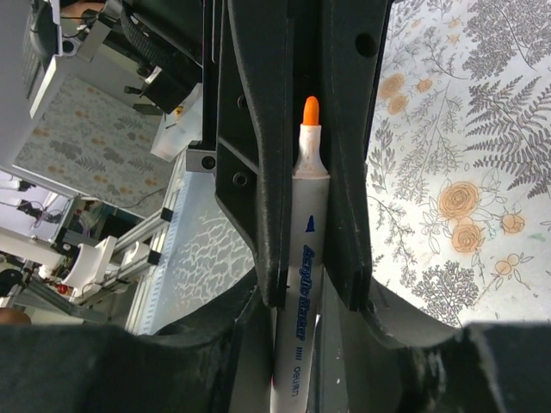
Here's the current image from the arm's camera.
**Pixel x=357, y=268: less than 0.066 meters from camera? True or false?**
False.

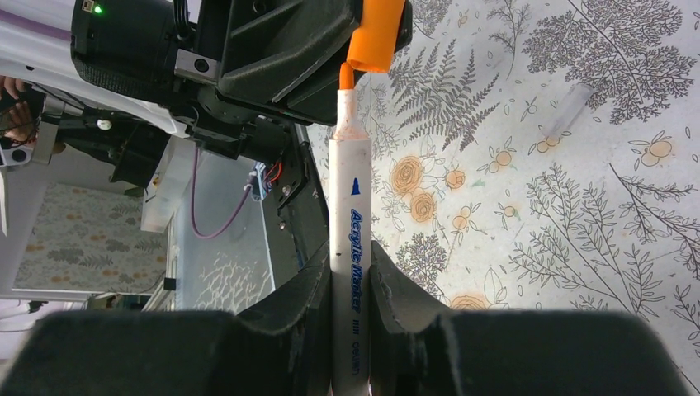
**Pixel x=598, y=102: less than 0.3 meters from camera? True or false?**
True.

